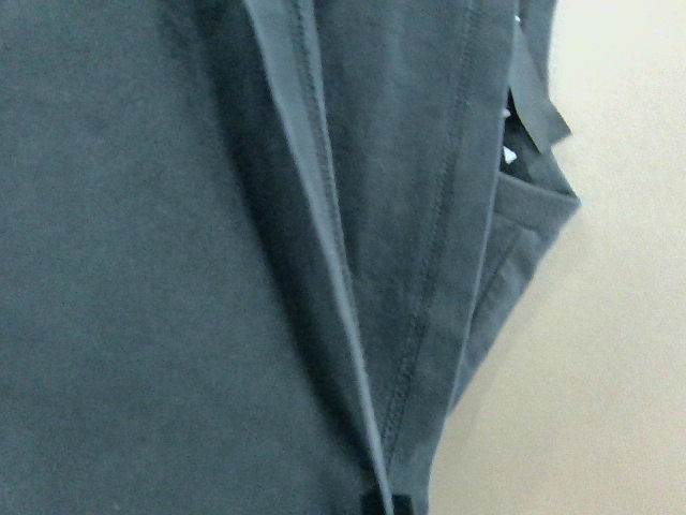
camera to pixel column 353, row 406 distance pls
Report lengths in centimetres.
The depth is 17.2 cm.
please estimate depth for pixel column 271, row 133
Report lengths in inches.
About 6.9 in.
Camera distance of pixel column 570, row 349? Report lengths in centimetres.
It's 20.9 cm away.
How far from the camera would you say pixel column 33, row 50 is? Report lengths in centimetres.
Maybe 16.6 cm.
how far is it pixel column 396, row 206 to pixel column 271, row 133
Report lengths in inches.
The distance is about 2.1 in.
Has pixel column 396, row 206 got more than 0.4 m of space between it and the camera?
no
